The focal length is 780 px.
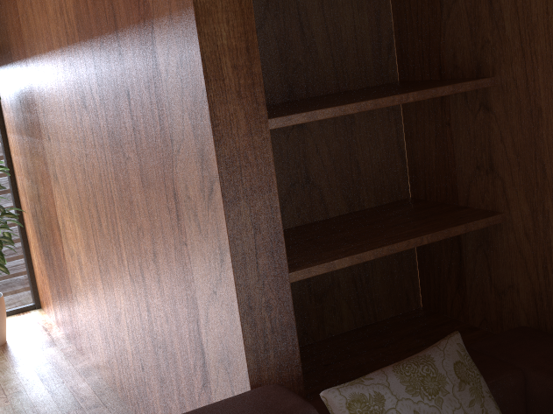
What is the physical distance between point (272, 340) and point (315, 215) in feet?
1.99

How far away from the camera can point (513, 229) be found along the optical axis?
86.5 inches

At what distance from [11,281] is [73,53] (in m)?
2.25

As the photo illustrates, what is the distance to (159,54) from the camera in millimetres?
1952

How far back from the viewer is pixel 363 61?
2.43 metres

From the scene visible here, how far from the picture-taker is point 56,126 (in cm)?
318

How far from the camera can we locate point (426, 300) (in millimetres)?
2619

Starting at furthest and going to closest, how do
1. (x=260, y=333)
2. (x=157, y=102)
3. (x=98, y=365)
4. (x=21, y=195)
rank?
(x=21, y=195) > (x=98, y=365) > (x=157, y=102) > (x=260, y=333)

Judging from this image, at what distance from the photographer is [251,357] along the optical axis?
1874 millimetres

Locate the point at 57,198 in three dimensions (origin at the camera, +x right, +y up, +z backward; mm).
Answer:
(-995, 40, -3471)

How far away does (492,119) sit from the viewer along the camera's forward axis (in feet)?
7.14

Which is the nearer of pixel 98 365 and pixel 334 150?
pixel 334 150

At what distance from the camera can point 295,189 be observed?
2364 mm

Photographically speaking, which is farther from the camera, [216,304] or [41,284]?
[41,284]

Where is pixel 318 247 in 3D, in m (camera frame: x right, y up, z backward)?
(0.11, -0.11, -2.10)

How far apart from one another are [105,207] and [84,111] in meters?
0.35

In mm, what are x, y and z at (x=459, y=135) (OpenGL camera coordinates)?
(531, 209, -2303)

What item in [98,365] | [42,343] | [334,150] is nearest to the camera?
[334,150]

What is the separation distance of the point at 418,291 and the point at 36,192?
7.09ft

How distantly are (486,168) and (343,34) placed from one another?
0.59 m

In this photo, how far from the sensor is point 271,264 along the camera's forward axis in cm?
187

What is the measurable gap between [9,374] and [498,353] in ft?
8.01

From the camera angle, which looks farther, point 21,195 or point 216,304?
point 21,195
